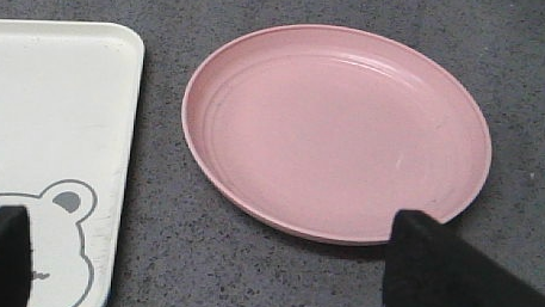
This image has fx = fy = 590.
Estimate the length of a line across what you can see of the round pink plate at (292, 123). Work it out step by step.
Real size ≈ 19.4 cm
Edge pixels: (184, 97), (487, 172)
Apparent size = √((487 - 184)² + (172 - 97)²) = 312 px
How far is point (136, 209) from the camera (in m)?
0.365
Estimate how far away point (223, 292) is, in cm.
32.7
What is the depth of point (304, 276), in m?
0.336
